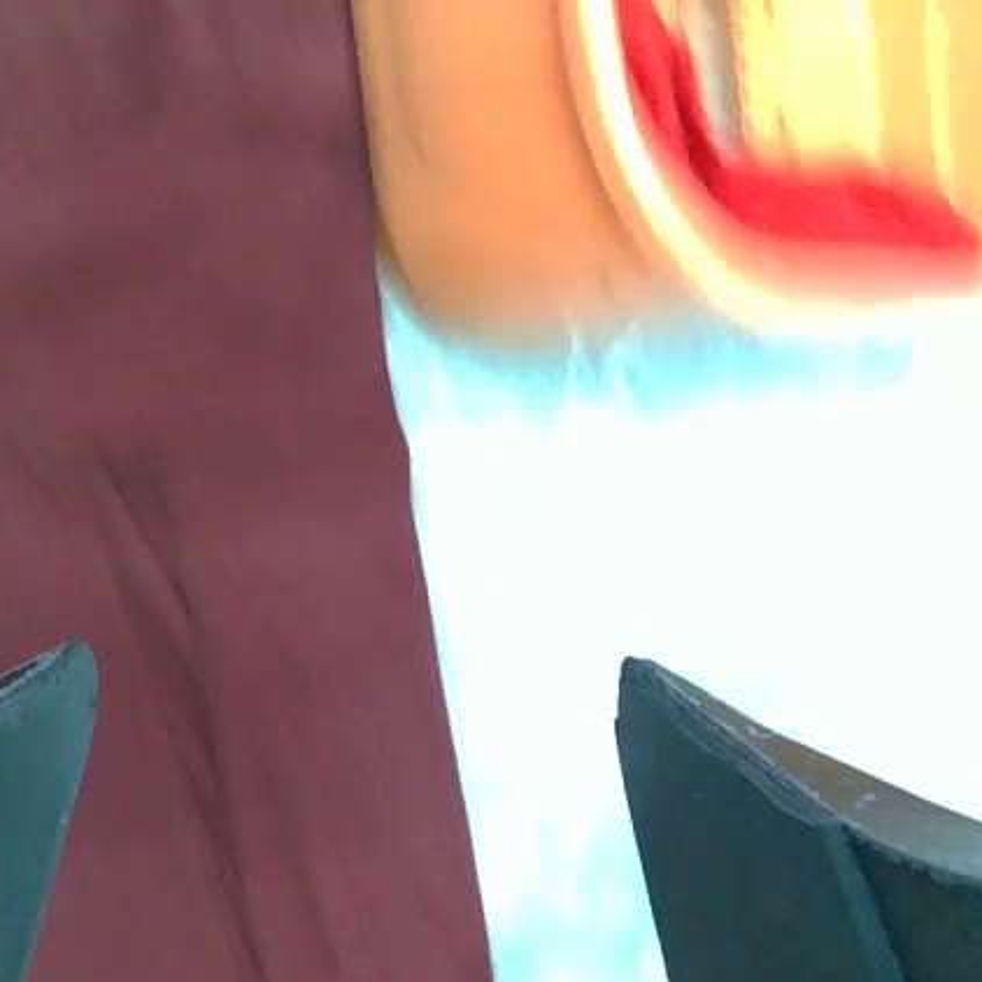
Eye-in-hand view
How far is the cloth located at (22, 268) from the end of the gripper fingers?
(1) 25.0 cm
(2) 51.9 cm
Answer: 1
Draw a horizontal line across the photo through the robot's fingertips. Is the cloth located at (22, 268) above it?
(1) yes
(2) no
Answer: 1
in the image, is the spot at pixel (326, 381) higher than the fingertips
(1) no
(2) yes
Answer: 2
